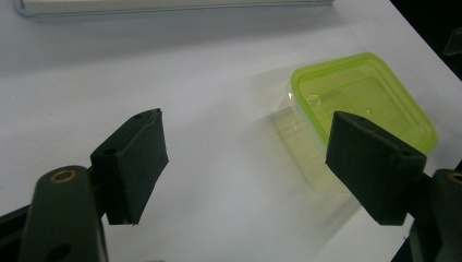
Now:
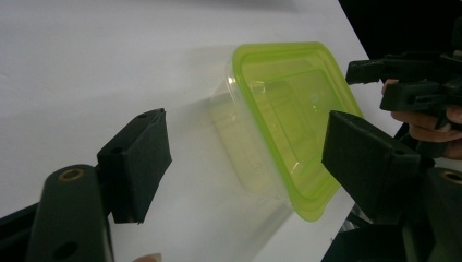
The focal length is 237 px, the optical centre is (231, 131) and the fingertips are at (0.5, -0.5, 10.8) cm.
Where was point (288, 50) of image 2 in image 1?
[338, 65]
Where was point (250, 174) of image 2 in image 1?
[314, 174]
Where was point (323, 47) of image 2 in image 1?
[373, 56]
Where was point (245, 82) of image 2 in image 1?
[302, 97]
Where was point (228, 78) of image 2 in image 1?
[288, 94]
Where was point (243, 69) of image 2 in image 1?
[300, 86]
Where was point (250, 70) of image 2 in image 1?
[306, 86]
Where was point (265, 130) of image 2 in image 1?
[324, 133]
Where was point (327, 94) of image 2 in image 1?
[381, 98]
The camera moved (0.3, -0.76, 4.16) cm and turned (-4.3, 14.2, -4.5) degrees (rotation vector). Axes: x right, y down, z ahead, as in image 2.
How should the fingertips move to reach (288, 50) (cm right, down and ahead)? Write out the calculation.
Match in image 1: (338, 65)
Lens distortion: small
Without the rotation = (338, 65) rotated by (4.3, -14.2, 4.5) degrees = (280, 57)
Disparity in x = 280 - 288 = -8 px, too small to triangulate
Depth by eye ~ 18.4 cm
Right of the camera = (x - centre x) * depth / focal length = (288 - 231) * 18.4 / 237 = 4.4 cm
Down from the camera = (y - centre y) * depth / focal length = (50 - 131) * 18.4 / 237 = -6.3 cm
From the fingertips = (right, down, depth) - fingertips = (4.4, -6.3, 18.4) - (0.5, -0.5, 10.8) = (3.9, -5.8, 7.6) cm
Is that point where the fingertips would close? no
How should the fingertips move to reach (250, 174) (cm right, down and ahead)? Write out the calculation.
Match in image 1: (314, 174)
Lens distortion: small
Without the rotation = (314, 174) rotated by (4.3, -14.2, 4.5) degrees = (249, 158)
Disparity in y = 158 - 174 = -16 px
Pixels from centre = 158 - 131 = 27 px
Depth = (focal length * move down - pixels from centre * move ahead) / disparity = (237 * (-0.76) - 27 * 4.16) / (-16) = (-180.12 - 112.32) / (-16) = -292.44 / (-16) = 18.3 cm
Right of the camera = (x - centre x) * depth / focal length = (250 - 231) * 18.3 / 237 = 1.5 cm
Down from the camera = (y - centre y) * depth / focal length = (174 - 131) * 18.3 / 237 = 3.3 cm
From the fingertips = (right, down, depth) - fingertips = (1.5, 3.3, 18.3) - (0.5, -0.5, 10.8) = (1.0, 3.8, 7.5) cm
Is that point where the fingertips would close? no
